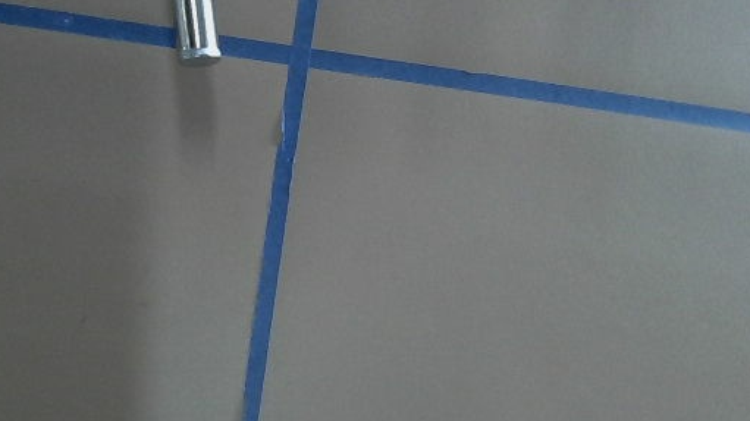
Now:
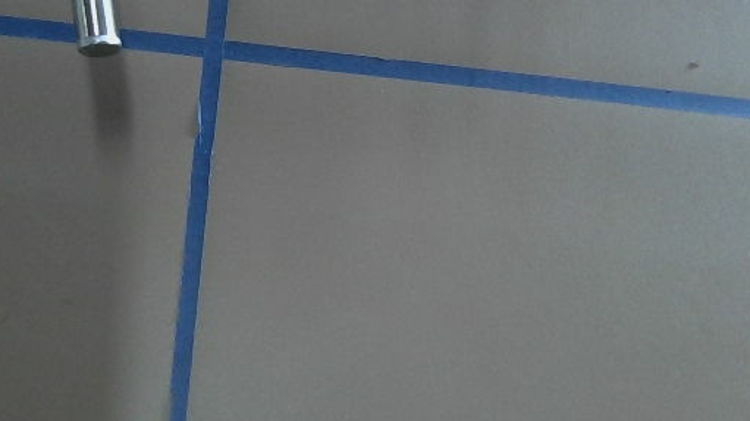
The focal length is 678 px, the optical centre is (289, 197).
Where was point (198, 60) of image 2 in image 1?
[284, 68]
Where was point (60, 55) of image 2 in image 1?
[146, 58]
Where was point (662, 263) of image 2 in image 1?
[734, 285]
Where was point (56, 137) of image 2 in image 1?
[139, 140]
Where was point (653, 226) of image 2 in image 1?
[728, 249]
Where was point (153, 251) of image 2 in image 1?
[231, 257]
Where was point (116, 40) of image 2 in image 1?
[217, 52]
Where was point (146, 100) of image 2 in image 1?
[230, 106]
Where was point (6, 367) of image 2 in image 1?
[83, 366]
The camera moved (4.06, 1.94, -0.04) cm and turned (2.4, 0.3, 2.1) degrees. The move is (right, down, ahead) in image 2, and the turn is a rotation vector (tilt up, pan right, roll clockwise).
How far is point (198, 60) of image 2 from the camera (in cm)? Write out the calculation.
In image 1: (284, 68)
Lens distortion: small
Corrected for the turn = (284, 68) rotated by (-2.4, -0.3, -2.1) degrees = (276, 98)
Shift in x = 276 - 198 = 78 px
Pixels from centre = 276 - 289 = -13 px
Depth = (focal length * move right - pixels from centre * move ahead) / shift = (678 * 4.06 - (-13) * (-0.04)) / 78 = (2752.68 - 0.52) / 78 = 2752.16 / 78 = 35.3 cm
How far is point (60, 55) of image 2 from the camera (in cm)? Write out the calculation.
In image 1: (146, 58)
Lens distortion: small
Corrected for the turn = (146, 58) rotated by (-2.4, -0.3, -2.1) degrees = (139, 93)
Shift in x = 139 - 60 = 79 px
Pixels from centre = 139 - 289 = -150 px
Depth = (focal length * move right - pixels from centre * move ahead) / shift = (678 * 4.06 - (-150) * (-0.04)) / 79 = (2752.68 - 6) / 79 = 2746.68 / 79 = 34.8 cm
